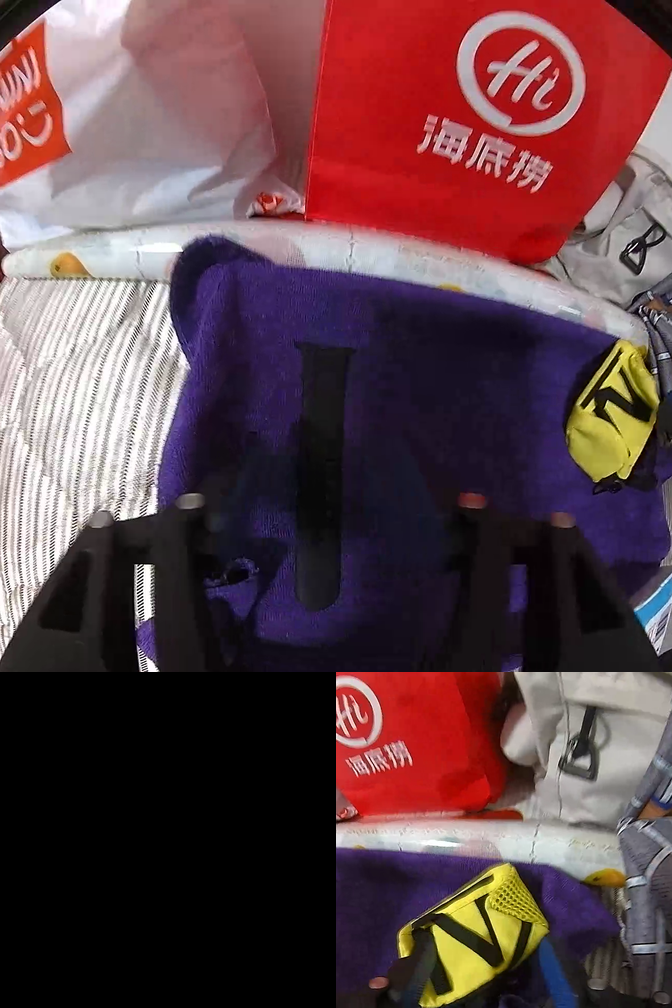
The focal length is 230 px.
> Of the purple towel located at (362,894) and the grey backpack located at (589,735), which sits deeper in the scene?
The purple towel sits farther back.
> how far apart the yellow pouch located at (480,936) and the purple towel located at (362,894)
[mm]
154 mm or so.
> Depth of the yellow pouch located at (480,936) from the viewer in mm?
138 mm, roughly.
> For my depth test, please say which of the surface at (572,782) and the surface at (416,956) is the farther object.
The surface at (572,782), I'd say.
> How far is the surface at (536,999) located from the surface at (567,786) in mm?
My estimate is 165 mm.
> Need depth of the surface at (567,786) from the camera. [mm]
Estimated at 194 mm.
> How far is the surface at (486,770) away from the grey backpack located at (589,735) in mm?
Roughly 103 mm.
